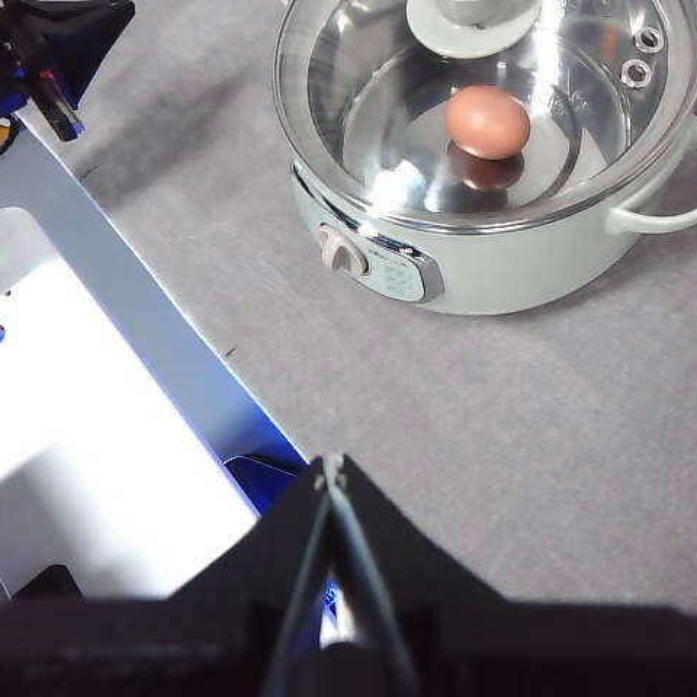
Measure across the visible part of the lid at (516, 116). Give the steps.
Physical size ~ 22.2 cm
Endpoints: (280, 116), (686, 116)
Size in pixels = 686 - 280 = 406 px
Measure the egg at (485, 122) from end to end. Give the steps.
Physical size ~ 5.4 cm
Endpoints: (445, 122), (529, 122)
Size in pixels = 529 - 445 = 84 px
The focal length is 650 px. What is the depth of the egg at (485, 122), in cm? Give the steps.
Distance from the camera = focal length * physical size / size in pixels = 650 * 5.4 / 84 = 41.8 cm
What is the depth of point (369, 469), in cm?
44.1
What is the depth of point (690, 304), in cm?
43.5
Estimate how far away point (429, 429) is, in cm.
44.3
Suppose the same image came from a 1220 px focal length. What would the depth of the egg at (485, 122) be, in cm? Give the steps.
Distance from the camera = focal length * physical size / size in pixels = 1220 * 5.4 / 84 = 78.4 cm
